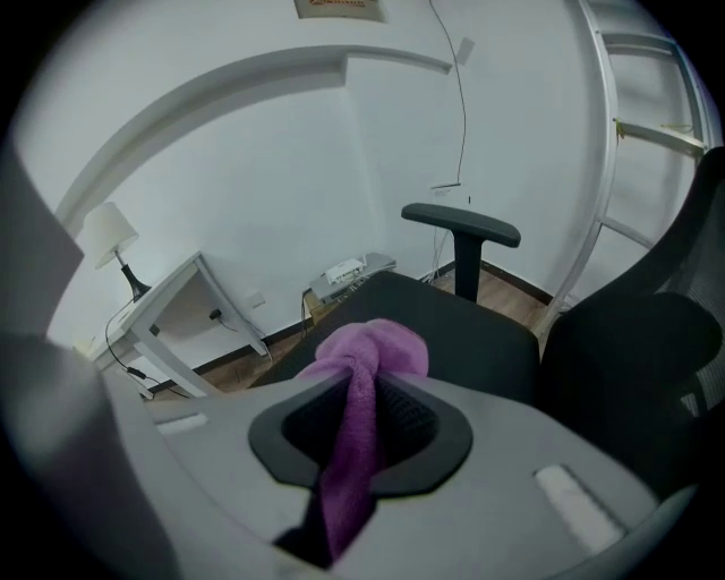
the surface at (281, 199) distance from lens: 69.9 centimeters
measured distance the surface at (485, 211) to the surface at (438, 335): 99.3 centimeters
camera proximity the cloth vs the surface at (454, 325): The cloth
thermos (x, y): Not visible
